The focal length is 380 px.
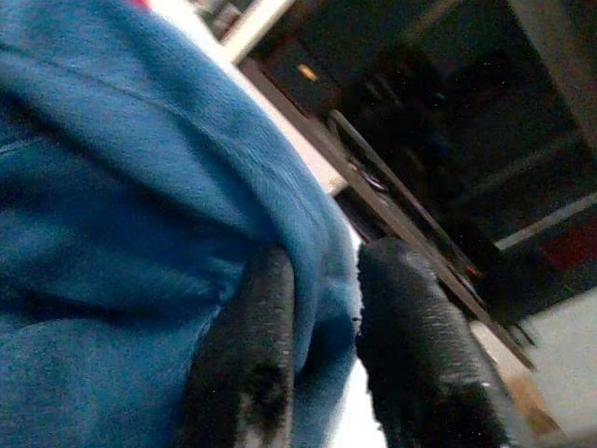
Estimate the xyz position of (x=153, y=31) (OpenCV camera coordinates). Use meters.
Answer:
(-0.035, -0.046, 0.091)

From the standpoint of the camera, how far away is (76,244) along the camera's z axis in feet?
0.331

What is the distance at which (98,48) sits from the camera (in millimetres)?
90

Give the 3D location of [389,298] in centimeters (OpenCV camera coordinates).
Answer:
(1.7, 1.5, 7.1)

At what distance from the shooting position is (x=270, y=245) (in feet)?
0.282

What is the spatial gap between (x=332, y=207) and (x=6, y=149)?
0.085 meters

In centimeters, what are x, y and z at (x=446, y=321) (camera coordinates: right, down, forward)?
(2.5, 1.7, 6.2)

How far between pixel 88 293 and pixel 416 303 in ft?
0.283

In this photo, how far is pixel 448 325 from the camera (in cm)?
6.1

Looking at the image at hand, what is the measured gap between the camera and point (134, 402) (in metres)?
0.083

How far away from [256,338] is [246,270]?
0.020 m

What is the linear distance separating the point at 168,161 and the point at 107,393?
0.054 metres

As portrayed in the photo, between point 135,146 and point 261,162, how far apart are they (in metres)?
0.030

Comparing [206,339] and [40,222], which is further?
[40,222]

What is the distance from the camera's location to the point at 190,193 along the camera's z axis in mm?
91

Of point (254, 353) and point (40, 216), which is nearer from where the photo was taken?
point (254, 353)

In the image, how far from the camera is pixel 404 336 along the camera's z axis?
0.207ft

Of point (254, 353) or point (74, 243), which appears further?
point (74, 243)

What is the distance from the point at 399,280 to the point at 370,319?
0.035ft

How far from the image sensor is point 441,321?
0.062 m

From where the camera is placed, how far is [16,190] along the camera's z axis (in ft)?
0.313
